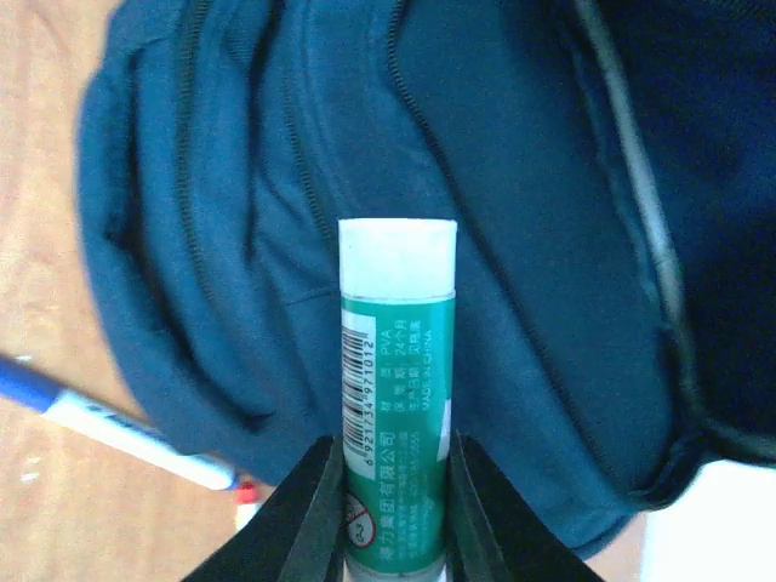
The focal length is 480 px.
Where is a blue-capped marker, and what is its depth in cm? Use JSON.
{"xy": [61, 405], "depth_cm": 19.5}
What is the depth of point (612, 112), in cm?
21.9
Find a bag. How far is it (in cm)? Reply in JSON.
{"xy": [594, 142], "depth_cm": 21.7}
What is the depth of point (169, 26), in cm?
16.1
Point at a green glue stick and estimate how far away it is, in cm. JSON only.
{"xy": [397, 263], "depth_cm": 7.2}
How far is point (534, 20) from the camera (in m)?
0.201
